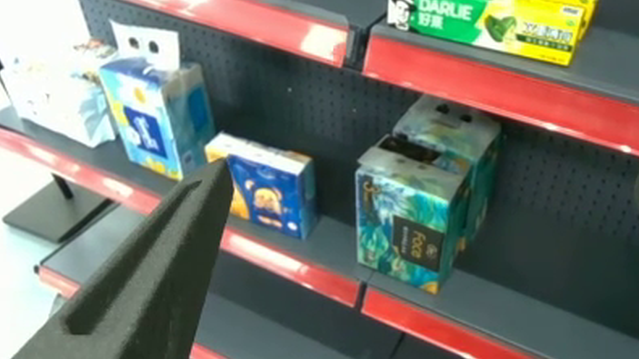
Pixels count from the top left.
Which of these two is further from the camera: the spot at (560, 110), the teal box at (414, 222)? The teal box at (414, 222) sits farther back.
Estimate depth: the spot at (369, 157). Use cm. Around 68.3 centimeters.
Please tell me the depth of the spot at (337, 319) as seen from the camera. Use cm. Around 113.4 centimeters.
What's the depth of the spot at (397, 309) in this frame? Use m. 0.746 meters, roughly.
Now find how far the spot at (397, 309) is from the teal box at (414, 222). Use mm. Roughly 147 millimeters.
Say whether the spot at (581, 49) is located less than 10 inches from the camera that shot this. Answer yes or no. no
